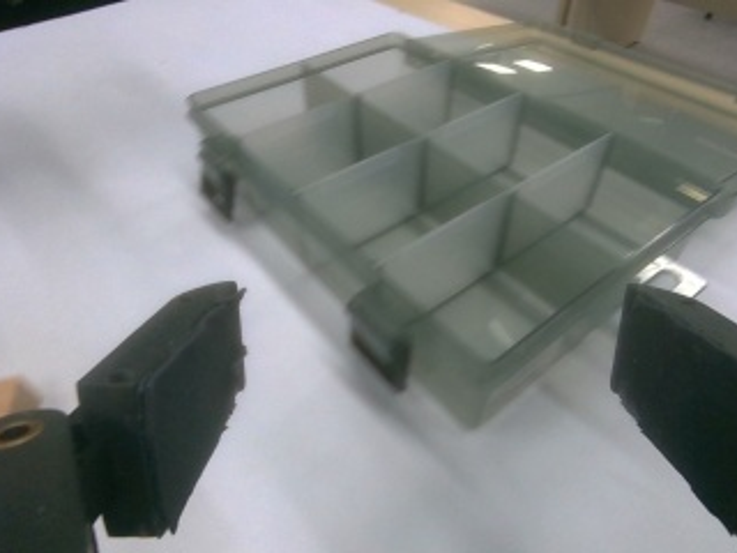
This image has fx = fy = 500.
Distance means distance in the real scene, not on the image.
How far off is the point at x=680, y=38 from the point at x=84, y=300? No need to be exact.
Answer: 245 centimetres
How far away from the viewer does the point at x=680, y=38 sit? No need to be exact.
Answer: 198 centimetres
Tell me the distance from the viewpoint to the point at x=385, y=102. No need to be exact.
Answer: 25 centimetres
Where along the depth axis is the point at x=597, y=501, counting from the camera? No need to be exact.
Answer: 15 centimetres
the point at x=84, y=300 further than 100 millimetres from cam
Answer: yes
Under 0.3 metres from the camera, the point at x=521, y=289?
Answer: yes
